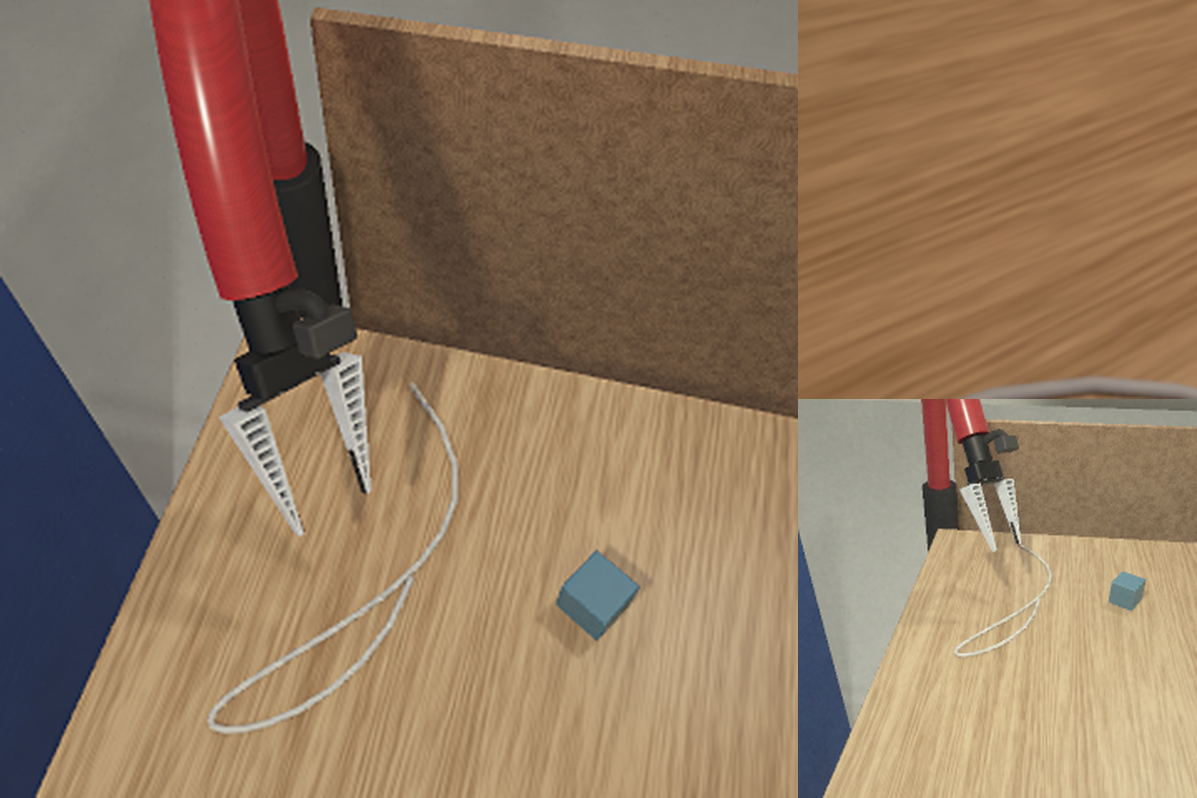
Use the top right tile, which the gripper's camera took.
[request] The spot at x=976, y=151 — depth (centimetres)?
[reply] Looks like 33.8 cm.
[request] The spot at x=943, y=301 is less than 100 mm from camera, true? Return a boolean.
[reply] False
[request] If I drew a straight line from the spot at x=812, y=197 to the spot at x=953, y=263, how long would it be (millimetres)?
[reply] Roughly 61 mm in a straight line.
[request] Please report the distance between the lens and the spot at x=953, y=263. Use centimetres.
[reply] It's about 30.2 cm away.
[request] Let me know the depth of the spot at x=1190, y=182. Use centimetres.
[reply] Depth: 35.5 cm.
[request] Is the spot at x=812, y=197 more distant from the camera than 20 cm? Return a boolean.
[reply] True
